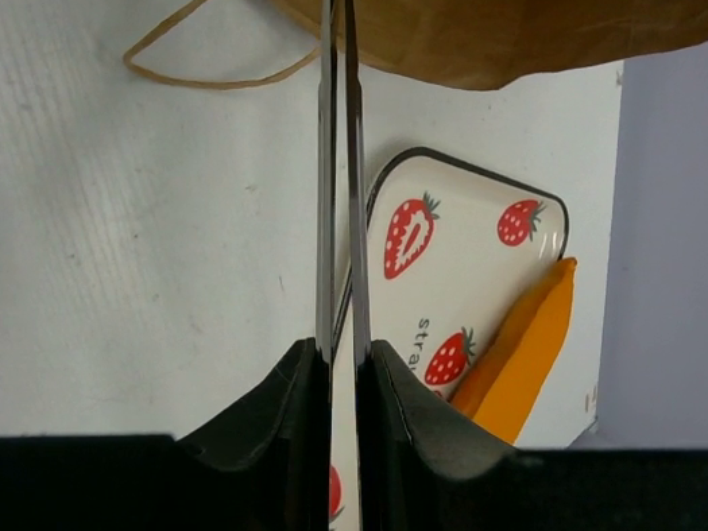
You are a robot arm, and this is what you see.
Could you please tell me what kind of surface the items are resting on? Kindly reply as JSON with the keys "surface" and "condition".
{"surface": "white, flat tabletop-like surface", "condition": "scuffed and marked"}
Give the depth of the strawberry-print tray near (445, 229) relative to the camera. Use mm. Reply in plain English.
Approximately 408 millimetres.
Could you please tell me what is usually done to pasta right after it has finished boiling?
It is drained.
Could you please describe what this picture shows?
A gripper's two thin metal fingers point over a worn white surface holding a cream tray with a strawberry print and an orange object on it, with a brown item and a cord-like loop near the top.
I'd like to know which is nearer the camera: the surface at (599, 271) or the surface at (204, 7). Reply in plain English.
The surface at (204, 7), I think.
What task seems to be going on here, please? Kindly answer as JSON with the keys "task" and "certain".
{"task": "a gripper appears to be handling or moving items around a tray, though the exact goal is unclear", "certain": false}
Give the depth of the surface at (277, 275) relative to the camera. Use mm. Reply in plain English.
Approximately 320 millimetres.
